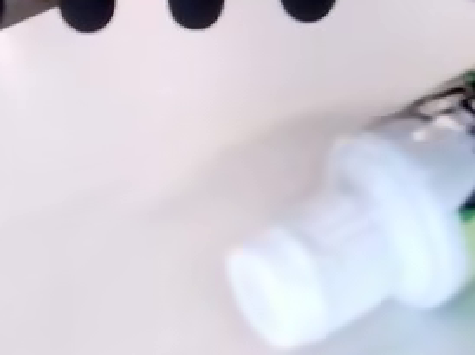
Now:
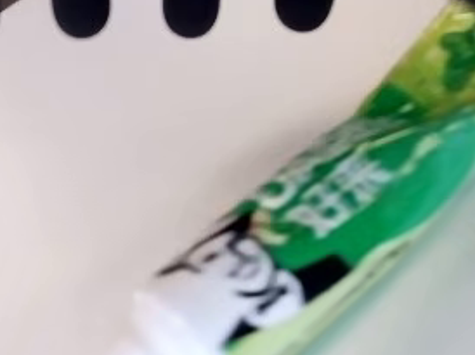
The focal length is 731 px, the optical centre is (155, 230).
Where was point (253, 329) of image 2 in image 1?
moved
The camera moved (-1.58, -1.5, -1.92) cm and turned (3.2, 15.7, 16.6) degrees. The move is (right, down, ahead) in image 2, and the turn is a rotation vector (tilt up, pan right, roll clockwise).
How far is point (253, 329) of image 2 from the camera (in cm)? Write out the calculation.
In image 1: it moved, so can't triangulate
Estimated depth ≈ 10.7 cm
